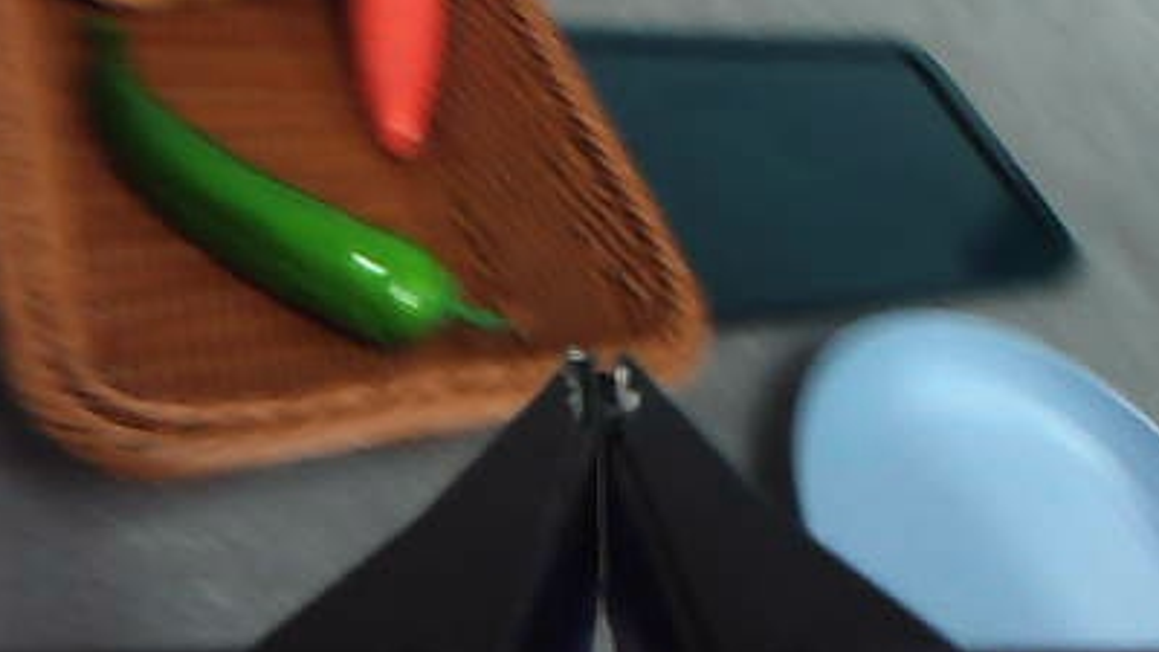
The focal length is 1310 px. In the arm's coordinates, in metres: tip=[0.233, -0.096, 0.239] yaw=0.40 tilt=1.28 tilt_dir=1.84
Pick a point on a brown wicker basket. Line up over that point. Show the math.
Brown wicker basket: at (15, 279)
Going straight down, the gripper lands: below the picture
Gap right in the picture ≈ -0.082 m
Gap up in the picture ≈ 0.134 m
Picture right, in the arm's axes = (cos(yaw), sin(yaw)) = (cos(0.40), sin(0.40)) = (0.921, 0.389)
Picture up, in the arm's axes = (-sin(yaw), cos(yaw)) = (-0.389, 0.921)
Move = gap right × picture right + gap up × picture up = -0.082 × (0.921, 0.389) + 0.134 × (-0.389, 0.921) = (-0.128, 0.092) m
New position = tip + move = (0.233, -0.096) + (-0.128, 0.092) = (0.105, -0.004) m
Length of the move = √((-0.128)² + 0.092²) = 0.158 m
Already lined up (within 0.02 m)? 0.158 ≥ 0.02, so no
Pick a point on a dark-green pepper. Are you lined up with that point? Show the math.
Dark-green pepper: at (265, 221)
Going straight down, the gripper lands: below the picture
Gap right in the picture ≈ -0.031 m
Gap up in the picture ≈ 0.197 m
Picture right, in the arm's axes = (cos(yaw), sin(yaw)) = (cos(0.40), sin(0.40)) = (0.921, 0.389)
Picture up, in the arm's axes = (-sin(yaw), cos(yaw)) = (-0.389, 0.921)
Move = gap right × picture right + gap up × picture up = -0.031 × (0.921, 0.389) + 0.197 × (-0.389, 0.921) = (-0.105, 0.169) m
New position = tip + move = (0.233, -0.096) + (-0.105, 0.169) = (0.128, 0.073) m
Length of the move = √((-0.105)² + 0.169²) = 0.199 m
Lined up (within 0.02 m)? 0.199 ≥ 0.02, so no
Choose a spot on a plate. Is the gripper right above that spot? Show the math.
Plate: at (1015, 494)
Going straight down, the gripper lands: below the picture
Gap right in the picture ≈ 0.261 m
Gap up in the picture ≈ 0.213 m
Picture right, in the arm's axes = (cos(yaw), sin(yaw)) = (cos(0.40), sin(0.40)) = (0.921, 0.389)
Picture up, in the arm's axes = (-sin(yaw), cos(yaw)) = (-0.389, 0.921)
Move = gap right × picture right + gap up × picture up = 0.261 × (0.921, 0.389) + 0.213 × (-0.389, 0.921) = (0.158, 0.298) m
New position = tip + move = (0.233, -0.096) + (0.158, 0.298) = (0.391, 0.202) m
Length of the move = √(0.158² + 0.298²) = 0.337 m
Lined up (within 0.02 m)? 0.337 ≥ 0.02, so no
